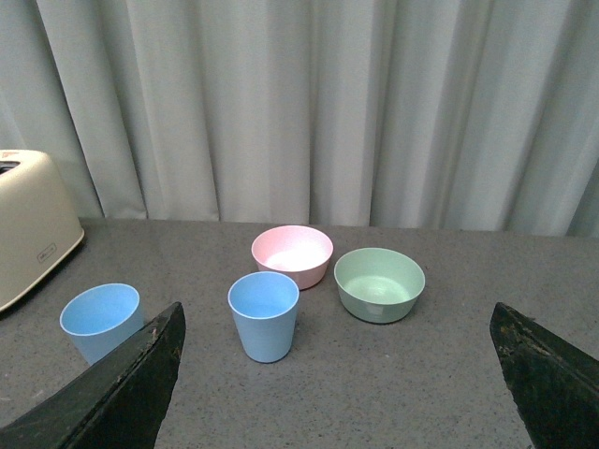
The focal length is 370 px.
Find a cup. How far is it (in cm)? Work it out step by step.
Location: (263, 298)
Opposite edges: (263, 271), (263, 362)
Span in the image = 362 - 271 = 91 px
Real span ~ 10.2 cm
Distance = focal length * real span / span in the image = 370 * 10.2 / 91 = 41.5 cm
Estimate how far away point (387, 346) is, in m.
0.446
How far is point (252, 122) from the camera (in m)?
0.606
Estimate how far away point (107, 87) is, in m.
0.586
